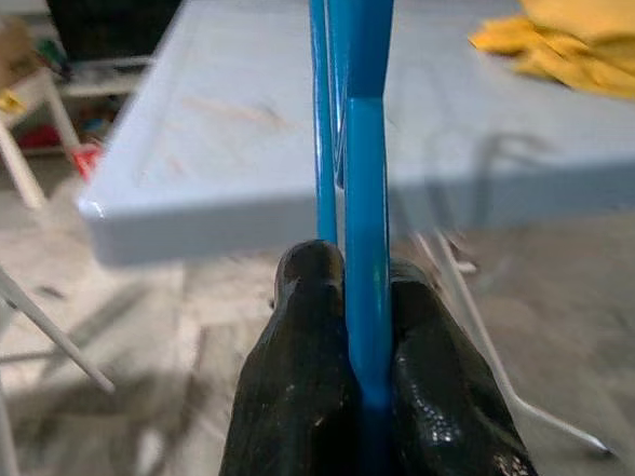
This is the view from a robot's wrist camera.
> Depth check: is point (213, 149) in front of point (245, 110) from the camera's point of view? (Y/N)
Y
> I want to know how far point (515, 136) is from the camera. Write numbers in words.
twenty-five centimetres
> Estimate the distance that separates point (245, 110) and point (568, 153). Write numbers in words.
twenty centimetres
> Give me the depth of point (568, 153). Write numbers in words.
twenty-four centimetres
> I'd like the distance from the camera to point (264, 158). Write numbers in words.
twenty-four centimetres
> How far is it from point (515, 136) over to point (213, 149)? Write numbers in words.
eighteen centimetres
